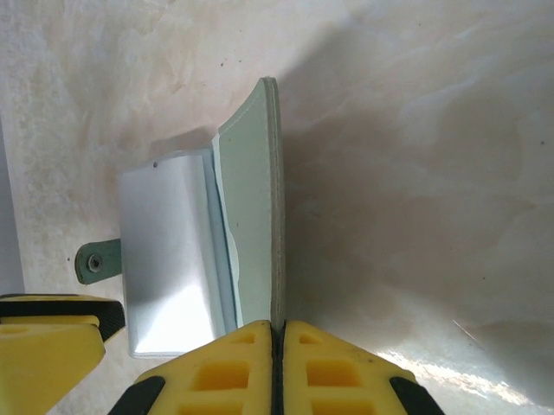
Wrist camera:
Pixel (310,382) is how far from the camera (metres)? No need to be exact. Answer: 0.07 metres
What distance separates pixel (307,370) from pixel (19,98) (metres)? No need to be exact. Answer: 0.50 metres
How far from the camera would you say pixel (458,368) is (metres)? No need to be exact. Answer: 0.10 metres
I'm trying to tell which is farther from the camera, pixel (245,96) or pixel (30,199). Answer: Pixel (30,199)
